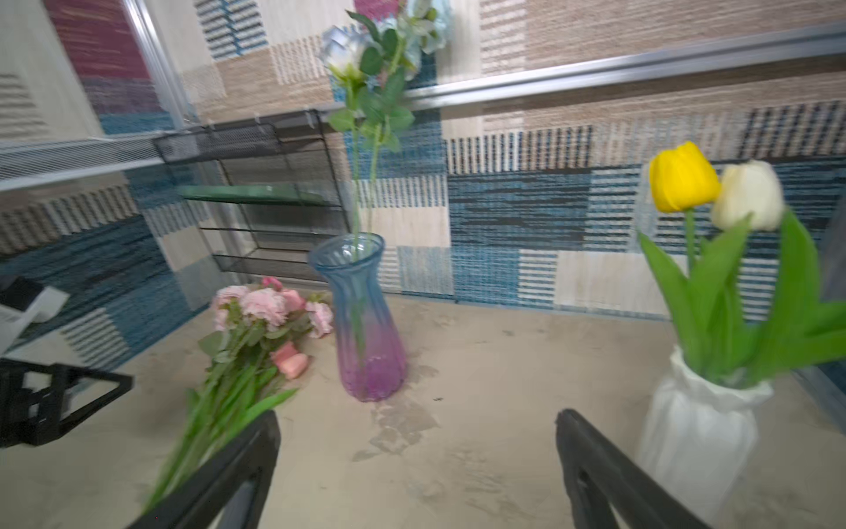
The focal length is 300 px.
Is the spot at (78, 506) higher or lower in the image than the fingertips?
Lower.
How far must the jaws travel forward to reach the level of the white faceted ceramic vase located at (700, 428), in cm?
Approximately 7.7 centimetres.
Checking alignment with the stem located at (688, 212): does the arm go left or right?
Right.
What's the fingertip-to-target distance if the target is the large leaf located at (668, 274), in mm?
Approximately 225 millimetres.
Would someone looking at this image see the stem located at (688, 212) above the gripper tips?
Yes.
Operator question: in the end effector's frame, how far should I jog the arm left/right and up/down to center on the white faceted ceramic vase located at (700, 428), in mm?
Right: 197 millimetres / down: 103 millimetres.
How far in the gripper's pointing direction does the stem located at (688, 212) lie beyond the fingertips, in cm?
Approximately 13.9 centimetres.
